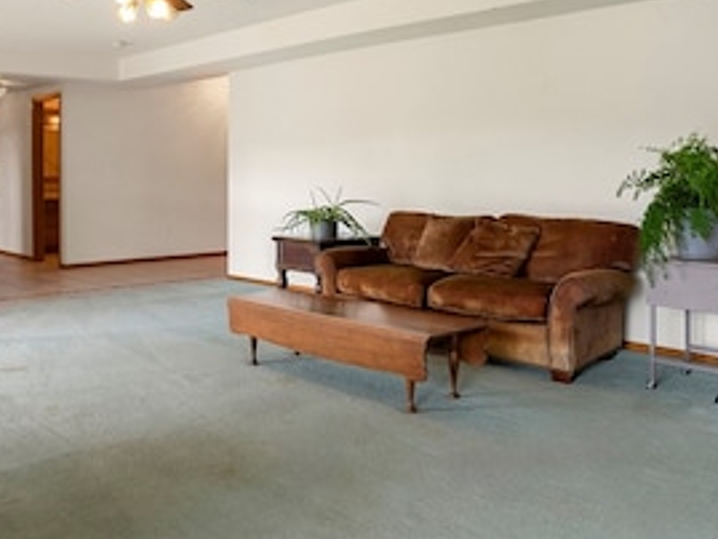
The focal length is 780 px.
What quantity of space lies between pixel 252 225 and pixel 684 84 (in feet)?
15.3

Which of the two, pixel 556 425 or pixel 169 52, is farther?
pixel 169 52

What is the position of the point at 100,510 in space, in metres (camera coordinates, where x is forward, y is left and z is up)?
(2.79, 0.90, -0.82)

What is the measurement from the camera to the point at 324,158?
734cm

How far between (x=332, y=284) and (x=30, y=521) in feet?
10.2

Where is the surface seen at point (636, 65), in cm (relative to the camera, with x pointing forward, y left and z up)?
(502, -180, 134)

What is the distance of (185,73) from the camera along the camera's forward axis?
26.2ft

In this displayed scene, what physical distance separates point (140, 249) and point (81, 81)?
2.22m

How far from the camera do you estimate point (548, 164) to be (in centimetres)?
557

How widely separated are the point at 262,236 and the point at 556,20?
3.85 meters

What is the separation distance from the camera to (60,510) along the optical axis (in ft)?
9.13

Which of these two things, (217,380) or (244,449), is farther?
(217,380)

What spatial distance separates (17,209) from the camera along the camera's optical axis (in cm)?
1018

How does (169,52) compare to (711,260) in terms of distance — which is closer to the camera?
(711,260)

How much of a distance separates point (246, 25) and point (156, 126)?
130 inches

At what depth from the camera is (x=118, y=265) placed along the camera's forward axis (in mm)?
9339

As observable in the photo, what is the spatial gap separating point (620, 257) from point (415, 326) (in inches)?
64.6

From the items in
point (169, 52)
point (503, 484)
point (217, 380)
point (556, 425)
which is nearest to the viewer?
point (503, 484)

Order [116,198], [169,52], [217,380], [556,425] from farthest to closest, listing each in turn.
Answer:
1. [116,198]
2. [169,52]
3. [217,380]
4. [556,425]

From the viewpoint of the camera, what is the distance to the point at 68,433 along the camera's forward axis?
11.6ft

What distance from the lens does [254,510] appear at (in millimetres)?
2810

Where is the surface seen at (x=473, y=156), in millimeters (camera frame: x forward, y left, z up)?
(6057, -888, 905)

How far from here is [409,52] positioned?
6.41m
